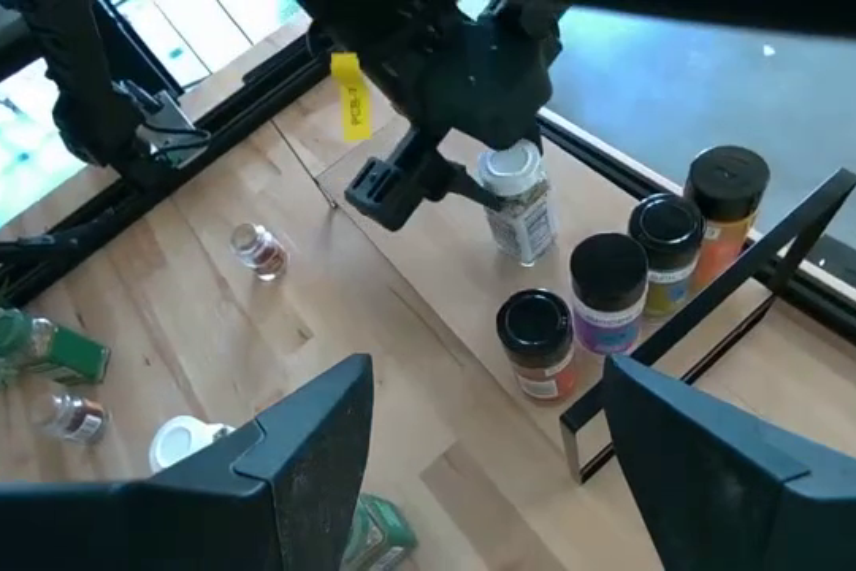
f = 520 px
The black-lidded jar near column 666, row 221: how far in front of the fingers, along the direction the hand points?
1) 210 millimetres 2) 102 millimetres
1)
Left or right: which way must the jaws travel to line up with the black-lidded jar near column 666, row 221?
1) right 2) left
1)
From the wrist cam's point of view, where is the white-lidded jar near column 512, row 172 relative to the gripper's aim, horizontally and vertically?
1) 38 millimetres left / 5 millimetres up 2) 38 millimetres right / 5 millimetres up
2)
Can you tell how far the white-lidded jar near column 512, row 172 is from the camera?
1) 205 millimetres 2) 361 millimetres
2)
